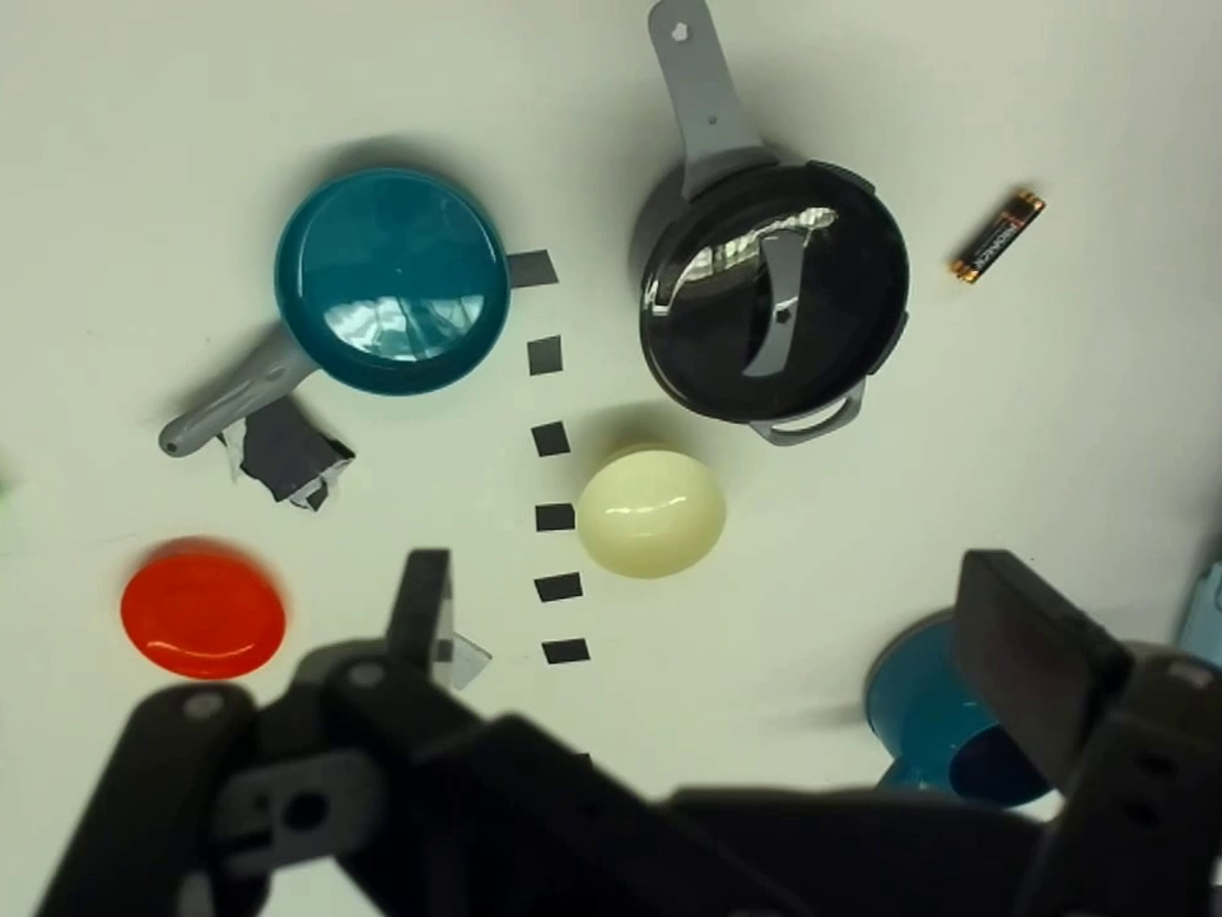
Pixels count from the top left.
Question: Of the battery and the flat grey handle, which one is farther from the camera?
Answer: The battery

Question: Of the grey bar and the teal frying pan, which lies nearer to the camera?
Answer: The grey bar

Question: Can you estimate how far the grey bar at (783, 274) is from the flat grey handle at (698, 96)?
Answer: 7.9 cm

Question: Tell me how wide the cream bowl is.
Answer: 8.2 cm

